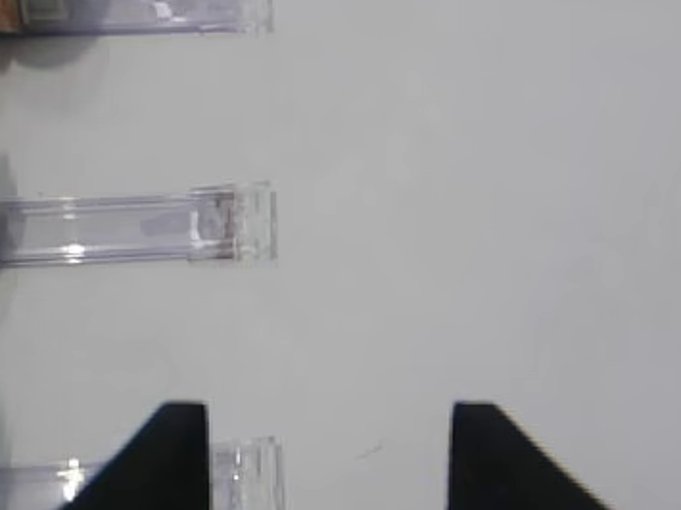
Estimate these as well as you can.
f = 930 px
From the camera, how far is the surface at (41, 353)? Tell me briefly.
Roughly 13.4 in from the viewpoint.
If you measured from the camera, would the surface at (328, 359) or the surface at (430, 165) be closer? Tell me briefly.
The surface at (328, 359) is closest.
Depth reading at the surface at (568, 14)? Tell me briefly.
That's 18.9 in.
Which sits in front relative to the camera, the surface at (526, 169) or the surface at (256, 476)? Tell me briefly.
The surface at (256, 476) is nearer the lens.
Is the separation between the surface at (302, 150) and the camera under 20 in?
yes
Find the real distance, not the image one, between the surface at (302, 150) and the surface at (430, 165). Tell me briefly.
Approximately 2.2 in.
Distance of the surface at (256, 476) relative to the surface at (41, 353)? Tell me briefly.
3.7 in or so.
